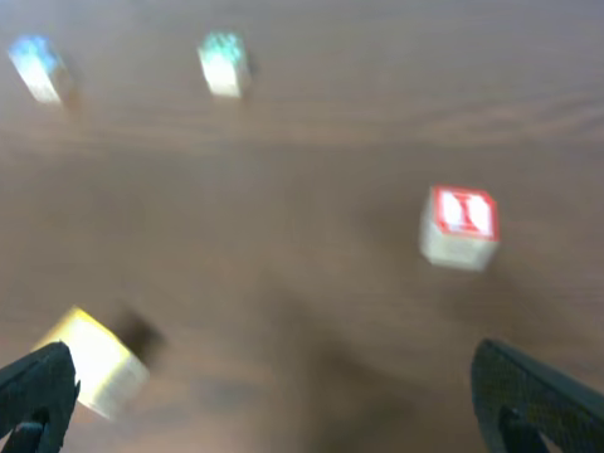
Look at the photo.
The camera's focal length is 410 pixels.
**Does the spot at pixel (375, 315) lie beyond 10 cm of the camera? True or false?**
true

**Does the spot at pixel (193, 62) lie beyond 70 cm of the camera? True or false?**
false

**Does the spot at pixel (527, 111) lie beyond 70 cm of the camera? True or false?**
false

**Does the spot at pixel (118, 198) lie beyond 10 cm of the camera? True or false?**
true

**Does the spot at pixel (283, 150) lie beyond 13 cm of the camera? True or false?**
true

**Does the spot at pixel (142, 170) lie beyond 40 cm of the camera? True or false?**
false

